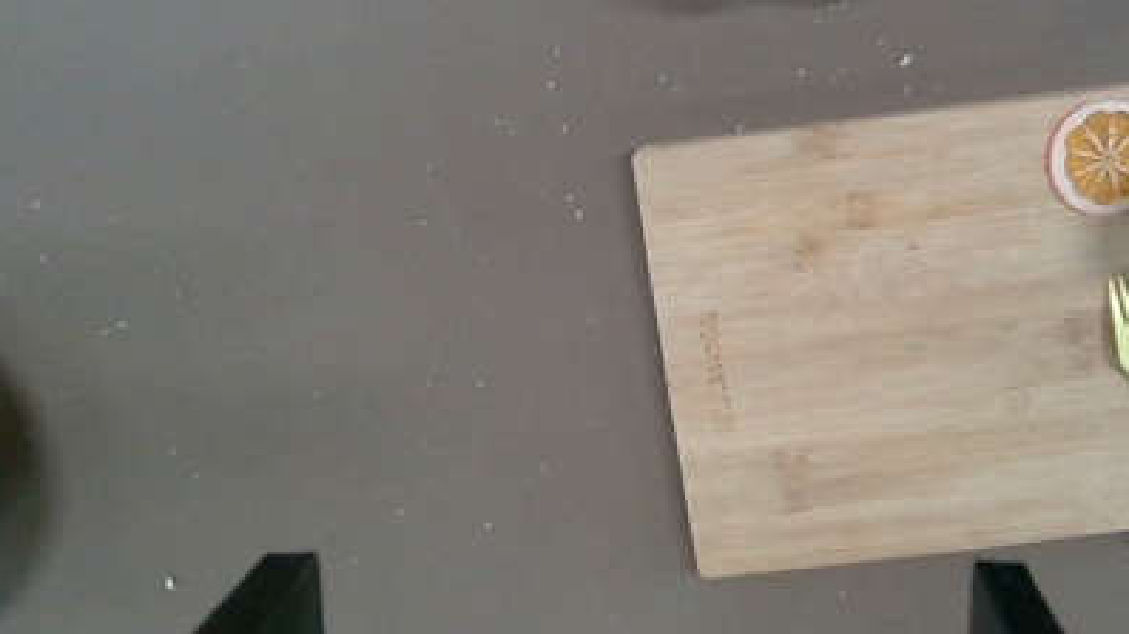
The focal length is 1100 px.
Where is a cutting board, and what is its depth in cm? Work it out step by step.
Position in the image: (897, 382)
Edge pixels: (962, 107), (1017, 541)
Apparent span = √((1017 - 962)² + (541 - 107)²) = 437 px
Actual span ≈ 23.6 cm
Distance = focal length × actual span / apparent span = 1100 × 23.6 / 437 = 59.4 cm
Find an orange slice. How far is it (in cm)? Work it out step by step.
Position in the image: (1104, 160)
Edge pixels: (1106, 100), (1106, 214)
Apparent span = 214 - 100 = 114 px
Actual span ≈ 5.7 cm
Distance = focal length × actual span / apparent span = 1100 × 5.7 / 114 = 55.0 cm
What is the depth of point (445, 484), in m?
0.60
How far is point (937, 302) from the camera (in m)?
0.56
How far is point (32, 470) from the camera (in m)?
0.61
